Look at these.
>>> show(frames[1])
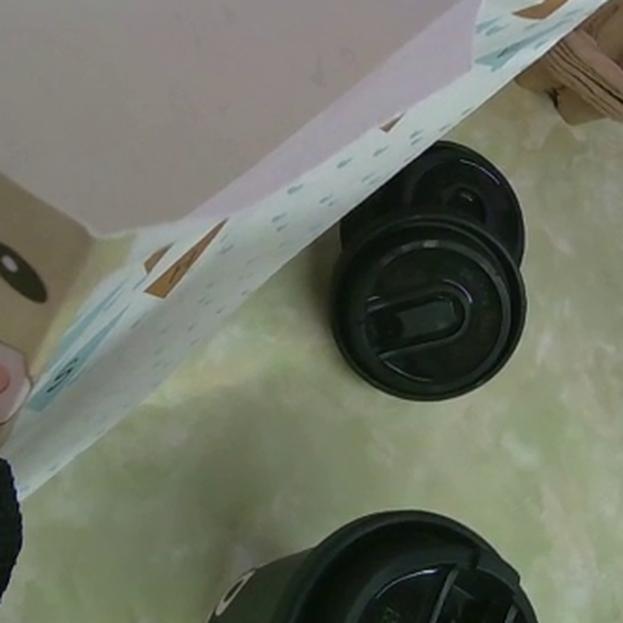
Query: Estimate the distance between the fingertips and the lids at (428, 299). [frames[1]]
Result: ~0.228 m
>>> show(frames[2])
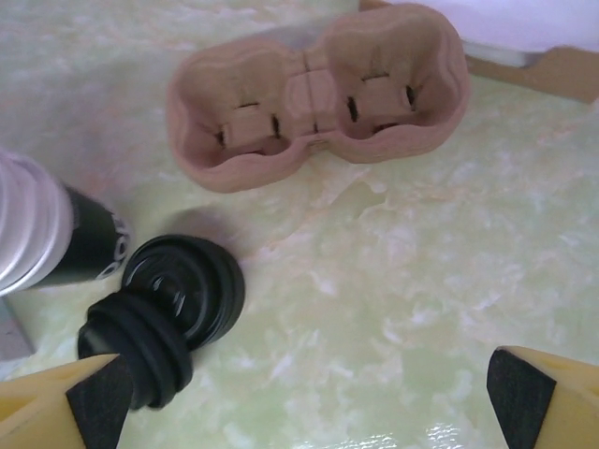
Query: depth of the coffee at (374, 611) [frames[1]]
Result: ~0.194 m
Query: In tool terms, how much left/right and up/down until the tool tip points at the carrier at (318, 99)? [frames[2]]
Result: Right 0.010 m / up 0.045 m
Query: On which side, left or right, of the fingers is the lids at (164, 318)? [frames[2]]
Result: Left
